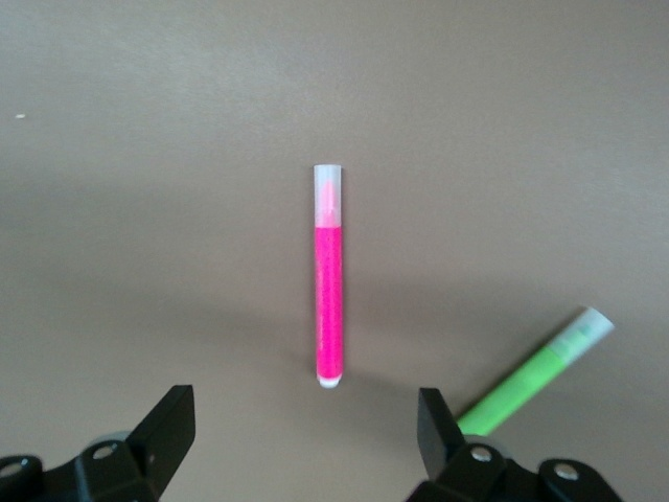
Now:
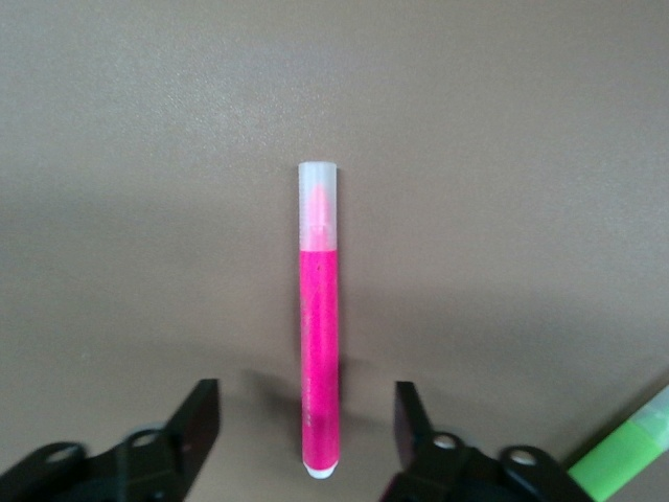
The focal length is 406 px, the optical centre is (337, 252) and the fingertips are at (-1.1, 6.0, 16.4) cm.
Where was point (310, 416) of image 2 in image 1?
[322, 343]
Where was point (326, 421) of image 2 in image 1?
[333, 347]
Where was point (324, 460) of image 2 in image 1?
[332, 373]
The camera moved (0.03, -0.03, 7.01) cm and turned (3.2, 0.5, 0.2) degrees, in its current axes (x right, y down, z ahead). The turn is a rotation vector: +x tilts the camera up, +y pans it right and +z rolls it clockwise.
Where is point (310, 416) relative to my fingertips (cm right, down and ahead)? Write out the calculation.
In image 1: (322, 343)
Lens distortion: small
With the camera's turn undone = (322, 343) rotated by (-3.2, -0.5, -0.2) degrees = (319, 367)
Disparity in y = 367 - 416 = -49 px
Pixels from centre = 367 - 252 = 115 px
Depth = (focal length * move down - pixels from centre * move ahead) / disparity = (406 * (-0.03) - 115 * 7.01) / (-49) = (-12.18 - 806.15) / (-49) = -818.33 / (-49) = 16.7 cm
Right of the camera = (x - centre x) * depth / focal length = (310 - 337) * 16.7 / 406 = -1.1 cm
Down from the camera = (y - centre y) * depth / focal length = (416 - 252) * 16.7 / 406 = 6.7 cm
Offset = (right, down, depth) - fingertips = (-1.1, 6.7, 16.7) - (-1.1, 6.0, 16.4) = (0.0, 0.7, 0.3) cm
Between the fingers? yes
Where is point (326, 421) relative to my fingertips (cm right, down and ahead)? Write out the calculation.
In image 1: (333, 347)
Lens distortion: small
With the camera's turn undone = (333, 347) rotated by (-3.2, -0.5, -0.2) degrees = (330, 371)
Disparity in y = 371 - 421 = -50 px
Pixels from centre = 371 - 252 = 119 px
Depth = (focal length * move down - pixels from centre * move ahead) / disparity = (406 * (-0.03) - 119 * 7.01) / (-50) = (-12.18 - 834.19) / (-50) = -846.37 / (-50) = 16.9 cm
Right of the camera = (x - centre x) * depth / focal length = (326 - 337) * 16.9 / 406 = -0.5 cm
Down from the camera = (y - centre y) * depth / focal length = (421 - 252) * 16.9 / 406 = 7.0 cm
Offset = (right, down, depth) - fingertips = (-0.5, 7.0, 16.9) - (-1.1, 6.0, 16.4) = (0.6, 1.0, 0.5) cm
Between the fingers? maybe
